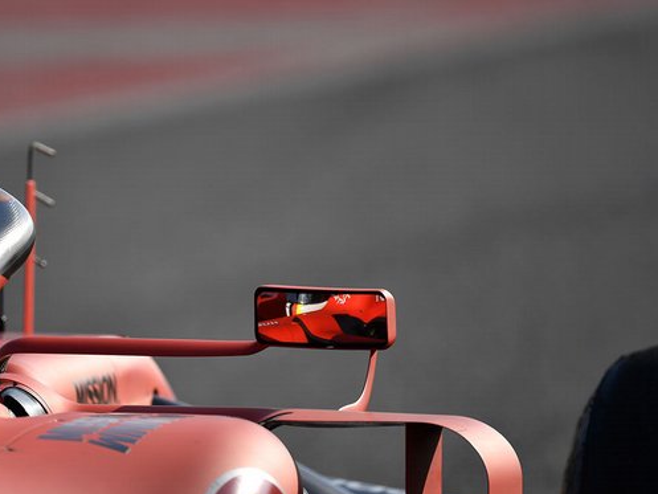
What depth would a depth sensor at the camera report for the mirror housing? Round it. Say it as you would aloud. three hundred four centimetres
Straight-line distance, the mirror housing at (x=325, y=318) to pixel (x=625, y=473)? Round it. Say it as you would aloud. one hundred one centimetres
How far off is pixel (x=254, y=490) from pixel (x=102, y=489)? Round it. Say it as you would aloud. twenty centimetres
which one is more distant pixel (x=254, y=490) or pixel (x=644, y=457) pixel (x=644, y=457)
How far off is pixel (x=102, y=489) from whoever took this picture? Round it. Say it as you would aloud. two hundred thirty-six centimetres
